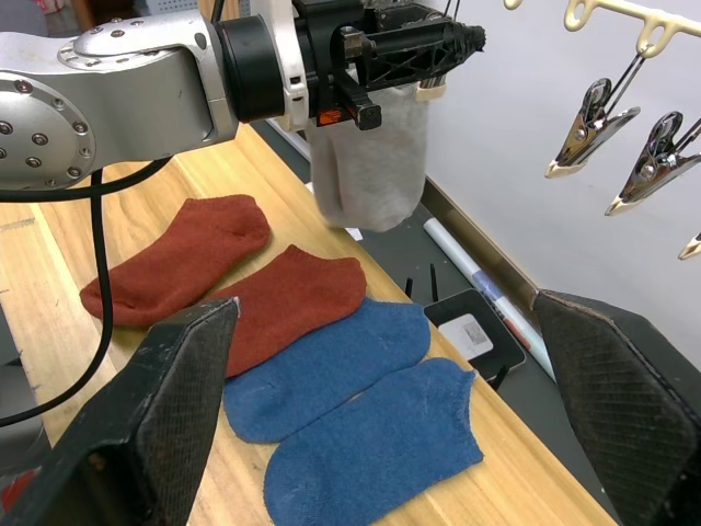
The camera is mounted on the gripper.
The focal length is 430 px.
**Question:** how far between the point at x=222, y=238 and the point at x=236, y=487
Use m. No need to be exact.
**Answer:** Looks like 0.21 meters.

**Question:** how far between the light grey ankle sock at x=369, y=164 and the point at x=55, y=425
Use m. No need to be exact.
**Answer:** Looks like 0.29 meters.

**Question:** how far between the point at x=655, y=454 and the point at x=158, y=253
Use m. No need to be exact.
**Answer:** Looks like 0.38 meters.

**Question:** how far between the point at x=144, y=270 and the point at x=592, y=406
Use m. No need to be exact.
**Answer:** Looks like 0.36 meters.

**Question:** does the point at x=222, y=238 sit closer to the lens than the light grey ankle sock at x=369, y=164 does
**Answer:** nope

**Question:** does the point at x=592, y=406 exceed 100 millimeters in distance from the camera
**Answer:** nope

